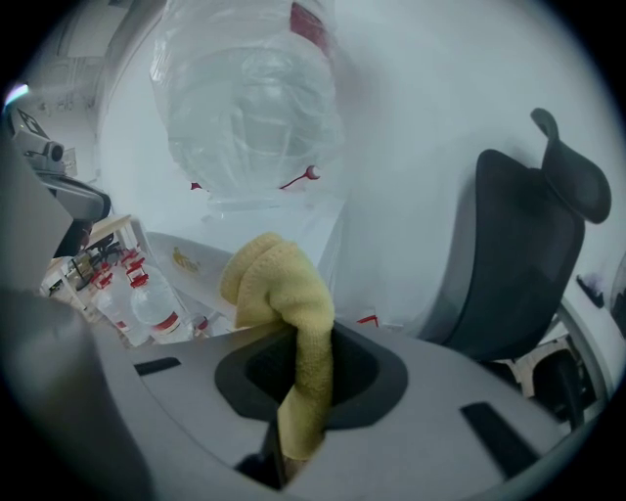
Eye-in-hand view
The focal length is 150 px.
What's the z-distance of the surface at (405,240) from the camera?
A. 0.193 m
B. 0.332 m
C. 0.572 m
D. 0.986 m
B

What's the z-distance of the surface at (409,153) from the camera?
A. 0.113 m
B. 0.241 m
B

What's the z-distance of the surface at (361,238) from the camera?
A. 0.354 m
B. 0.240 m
A

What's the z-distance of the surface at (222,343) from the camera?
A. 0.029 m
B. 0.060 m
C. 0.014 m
B

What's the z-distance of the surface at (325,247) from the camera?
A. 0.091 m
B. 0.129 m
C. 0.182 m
B

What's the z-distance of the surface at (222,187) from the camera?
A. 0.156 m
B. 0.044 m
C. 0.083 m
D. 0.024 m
A

